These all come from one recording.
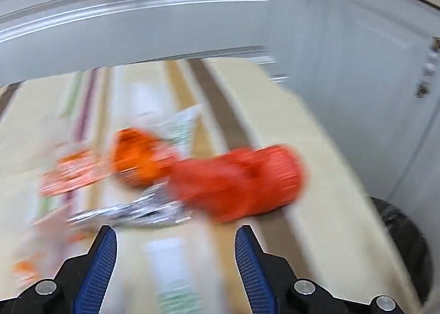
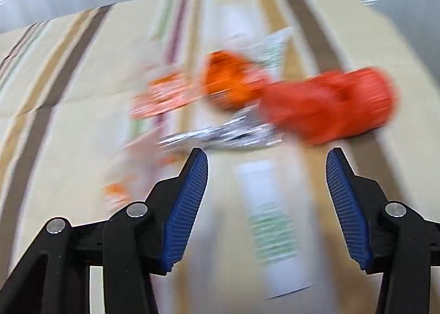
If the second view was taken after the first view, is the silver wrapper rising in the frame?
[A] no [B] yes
[B]
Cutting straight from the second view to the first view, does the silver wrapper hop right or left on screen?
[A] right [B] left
[B]
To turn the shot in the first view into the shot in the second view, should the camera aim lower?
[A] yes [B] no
[A]
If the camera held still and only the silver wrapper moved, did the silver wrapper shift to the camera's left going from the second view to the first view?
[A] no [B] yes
[B]
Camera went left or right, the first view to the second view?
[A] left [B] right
[A]
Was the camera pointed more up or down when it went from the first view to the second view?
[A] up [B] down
[B]
